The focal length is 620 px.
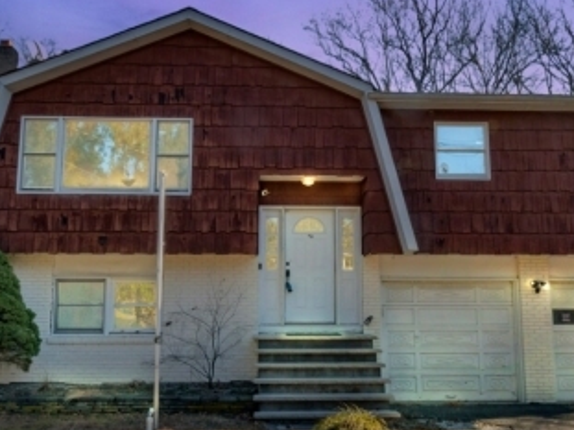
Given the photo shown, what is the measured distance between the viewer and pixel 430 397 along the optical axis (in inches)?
436

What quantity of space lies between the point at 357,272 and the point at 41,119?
6175 millimetres

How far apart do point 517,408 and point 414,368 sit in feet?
6.01

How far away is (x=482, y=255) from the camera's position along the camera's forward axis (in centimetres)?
1124

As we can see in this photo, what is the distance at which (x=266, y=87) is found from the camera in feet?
36.4

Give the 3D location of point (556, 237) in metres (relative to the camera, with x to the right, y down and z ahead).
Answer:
(4.74, 0.40, 10.93)

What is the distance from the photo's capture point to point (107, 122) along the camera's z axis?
35.8 feet

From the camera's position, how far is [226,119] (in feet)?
35.9

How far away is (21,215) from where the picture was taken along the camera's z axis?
1035 cm

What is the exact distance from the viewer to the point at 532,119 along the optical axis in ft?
37.6

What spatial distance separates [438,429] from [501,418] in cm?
158

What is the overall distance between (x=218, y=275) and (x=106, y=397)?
2.81 m

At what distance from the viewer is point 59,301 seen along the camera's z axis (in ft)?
35.3

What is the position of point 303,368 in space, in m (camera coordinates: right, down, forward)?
(0.26, 2.35, 9.38)

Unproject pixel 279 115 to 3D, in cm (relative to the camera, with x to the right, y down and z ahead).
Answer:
(-13, -174, 1097)

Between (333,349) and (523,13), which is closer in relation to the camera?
(333,349)

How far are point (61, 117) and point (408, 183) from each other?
20.3 feet

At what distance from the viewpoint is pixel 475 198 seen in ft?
36.2

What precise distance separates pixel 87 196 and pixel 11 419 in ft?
12.4

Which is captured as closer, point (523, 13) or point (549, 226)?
point (549, 226)
